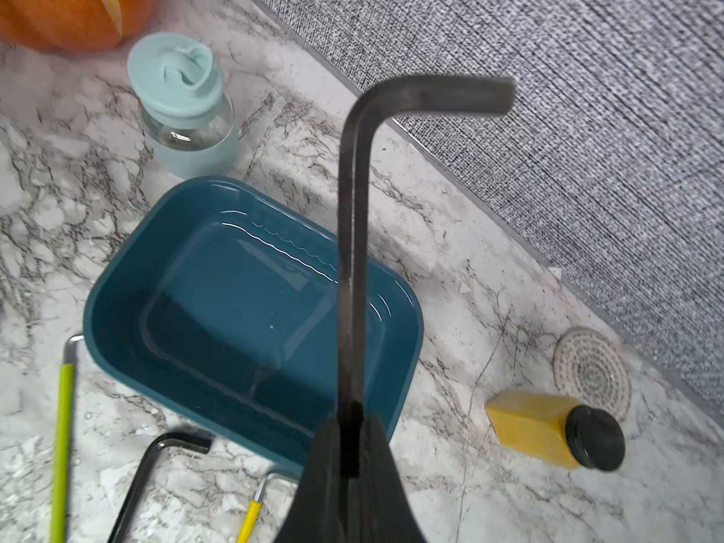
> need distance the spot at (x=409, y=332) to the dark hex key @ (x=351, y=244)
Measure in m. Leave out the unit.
0.218
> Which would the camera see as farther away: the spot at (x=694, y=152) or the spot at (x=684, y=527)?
spot at (x=684, y=527)
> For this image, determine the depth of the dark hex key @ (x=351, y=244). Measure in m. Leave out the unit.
0.081
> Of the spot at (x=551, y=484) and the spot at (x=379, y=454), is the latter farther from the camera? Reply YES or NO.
NO.
